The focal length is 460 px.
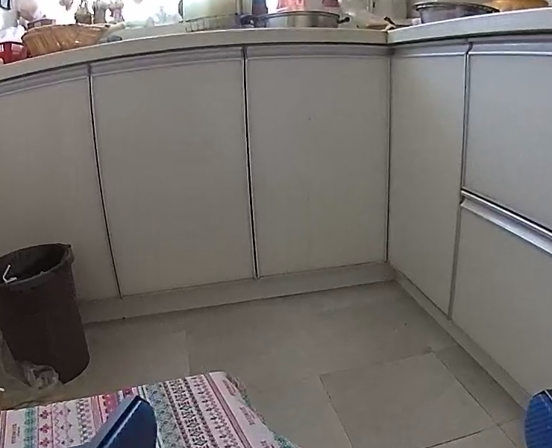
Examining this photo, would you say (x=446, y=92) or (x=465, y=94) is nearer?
(x=465, y=94)

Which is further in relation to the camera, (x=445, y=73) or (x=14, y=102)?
(x=14, y=102)

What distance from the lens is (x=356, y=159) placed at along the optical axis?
126.4 centimetres

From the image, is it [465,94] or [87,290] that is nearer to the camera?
[465,94]

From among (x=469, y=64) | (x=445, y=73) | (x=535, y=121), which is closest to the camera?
(x=535, y=121)

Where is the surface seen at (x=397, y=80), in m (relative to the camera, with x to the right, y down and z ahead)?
(0.315, -0.392, 1.171)

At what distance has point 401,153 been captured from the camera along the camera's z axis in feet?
3.943

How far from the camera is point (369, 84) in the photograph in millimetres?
1205

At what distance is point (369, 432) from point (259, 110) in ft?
2.685

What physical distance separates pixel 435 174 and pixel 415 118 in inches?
6.60

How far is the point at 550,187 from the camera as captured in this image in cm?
64.7

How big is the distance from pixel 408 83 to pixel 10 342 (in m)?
1.181

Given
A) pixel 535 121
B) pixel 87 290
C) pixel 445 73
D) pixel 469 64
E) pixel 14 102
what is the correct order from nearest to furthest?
pixel 535 121, pixel 469 64, pixel 445 73, pixel 14 102, pixel 87 290

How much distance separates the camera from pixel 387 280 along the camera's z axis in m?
1.412

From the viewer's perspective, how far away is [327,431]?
830mm

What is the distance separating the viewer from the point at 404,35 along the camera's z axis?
1060 millimetres

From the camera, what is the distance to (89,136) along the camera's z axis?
3.649 feet

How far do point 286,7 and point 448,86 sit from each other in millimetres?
955

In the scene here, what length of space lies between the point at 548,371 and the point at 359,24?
1.170 metres

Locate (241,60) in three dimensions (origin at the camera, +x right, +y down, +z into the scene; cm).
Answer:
(-9.7, -42.1, 112.9)

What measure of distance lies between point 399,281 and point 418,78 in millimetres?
631

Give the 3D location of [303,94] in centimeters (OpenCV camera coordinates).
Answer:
(6.7, -34.3, 118.2)

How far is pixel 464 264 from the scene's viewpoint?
941 mm
